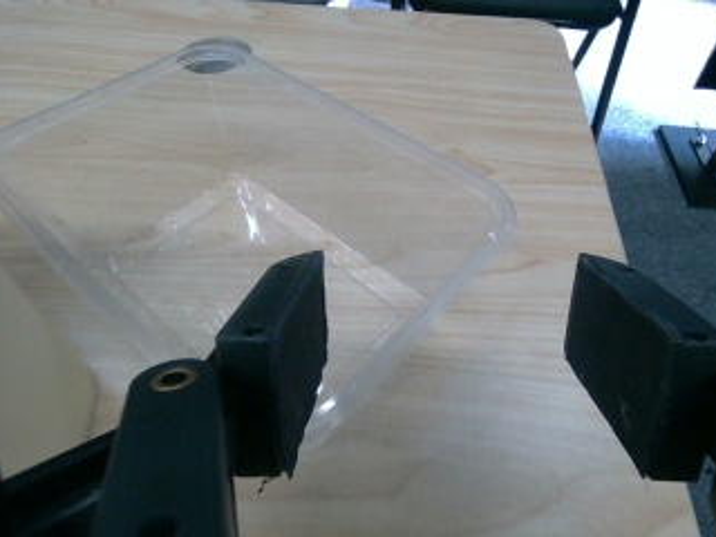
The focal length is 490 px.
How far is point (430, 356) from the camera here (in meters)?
0.195

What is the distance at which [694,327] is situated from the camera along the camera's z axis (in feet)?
0.215

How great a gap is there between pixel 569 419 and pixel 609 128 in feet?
4.331

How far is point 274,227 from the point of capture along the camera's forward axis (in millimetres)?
243

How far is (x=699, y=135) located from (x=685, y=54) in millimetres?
498

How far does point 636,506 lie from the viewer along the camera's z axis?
156 millimetres

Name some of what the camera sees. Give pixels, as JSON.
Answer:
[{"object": "clear lid", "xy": [251, 211]}]

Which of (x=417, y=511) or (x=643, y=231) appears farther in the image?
(x=643, y=231)

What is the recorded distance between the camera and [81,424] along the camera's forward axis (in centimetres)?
17.9

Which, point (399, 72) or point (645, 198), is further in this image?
point (645, 198)

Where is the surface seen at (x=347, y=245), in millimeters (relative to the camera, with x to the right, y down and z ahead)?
(-4, -11, 234)

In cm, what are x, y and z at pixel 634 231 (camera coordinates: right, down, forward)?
(61.6, -8.2, 103.1)

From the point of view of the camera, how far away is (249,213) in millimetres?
249

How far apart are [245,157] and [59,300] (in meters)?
0.111

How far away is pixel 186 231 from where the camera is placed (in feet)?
0.799

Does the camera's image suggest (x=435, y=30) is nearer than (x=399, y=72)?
No

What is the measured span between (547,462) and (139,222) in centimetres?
21.2

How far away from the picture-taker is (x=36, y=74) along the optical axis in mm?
336
